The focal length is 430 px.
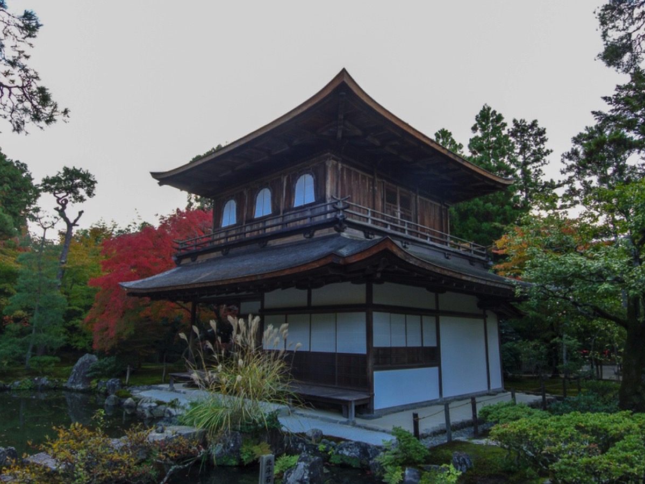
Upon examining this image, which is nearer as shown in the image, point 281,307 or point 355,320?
point 355,320

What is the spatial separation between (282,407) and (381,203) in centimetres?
706

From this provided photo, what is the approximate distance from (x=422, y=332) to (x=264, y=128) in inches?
256

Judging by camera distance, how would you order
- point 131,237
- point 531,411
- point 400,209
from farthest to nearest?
point 131,237
point 400,209
point 531,411

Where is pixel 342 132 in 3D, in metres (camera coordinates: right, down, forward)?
(0.51, -2.77, 10.90)

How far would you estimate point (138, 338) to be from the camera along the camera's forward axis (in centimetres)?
1701

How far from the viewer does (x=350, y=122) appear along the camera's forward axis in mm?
10654

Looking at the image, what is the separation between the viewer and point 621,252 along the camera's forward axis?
7.71 metres

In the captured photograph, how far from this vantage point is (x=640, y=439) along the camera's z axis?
417 centimetres

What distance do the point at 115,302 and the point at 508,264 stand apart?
13737 mm

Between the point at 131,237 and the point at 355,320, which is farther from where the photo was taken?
the point at 131,237

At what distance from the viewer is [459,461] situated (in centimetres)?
561

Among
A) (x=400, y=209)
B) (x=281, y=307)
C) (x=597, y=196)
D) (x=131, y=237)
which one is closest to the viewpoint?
(x=597, y=196)

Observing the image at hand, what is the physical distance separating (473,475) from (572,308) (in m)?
4.44

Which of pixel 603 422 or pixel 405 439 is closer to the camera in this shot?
pixel 603 422

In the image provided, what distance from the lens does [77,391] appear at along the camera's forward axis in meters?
16.5

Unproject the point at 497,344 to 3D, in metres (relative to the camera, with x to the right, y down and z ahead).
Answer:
(5.30, 3.10, 13.03)

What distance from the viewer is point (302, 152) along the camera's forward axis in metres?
12.1

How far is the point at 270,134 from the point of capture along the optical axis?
11282 mm

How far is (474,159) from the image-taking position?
74.4 ft

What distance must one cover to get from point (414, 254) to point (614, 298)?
171 inches

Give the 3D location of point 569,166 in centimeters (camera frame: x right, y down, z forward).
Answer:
(1282, -393, 2239)

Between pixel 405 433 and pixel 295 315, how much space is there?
5029 mm
